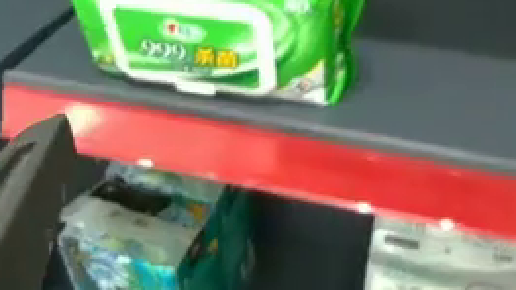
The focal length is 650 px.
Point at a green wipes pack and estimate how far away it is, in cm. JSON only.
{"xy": [208, 4], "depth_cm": 38.3}
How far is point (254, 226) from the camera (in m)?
0.774
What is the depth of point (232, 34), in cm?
39.2
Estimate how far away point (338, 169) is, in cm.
40.1
